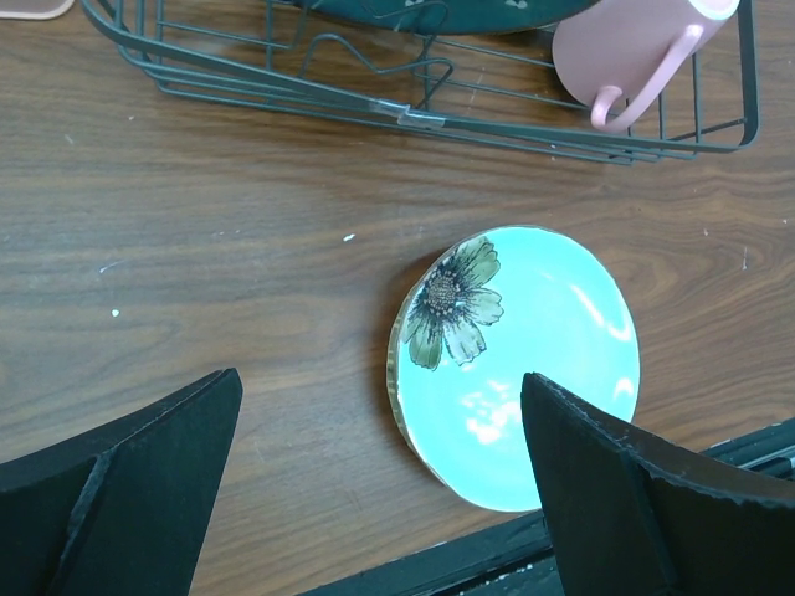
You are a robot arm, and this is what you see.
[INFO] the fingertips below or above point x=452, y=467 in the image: Above.
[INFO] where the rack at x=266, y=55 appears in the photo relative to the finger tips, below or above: Above.
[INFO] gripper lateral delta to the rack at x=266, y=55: Left 8.3 cm.
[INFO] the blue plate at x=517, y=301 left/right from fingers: Right 9.2 cm.
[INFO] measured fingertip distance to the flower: 19.3 cm.
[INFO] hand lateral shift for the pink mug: Right 16.2 cm.
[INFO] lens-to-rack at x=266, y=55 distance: 32.0 cm.
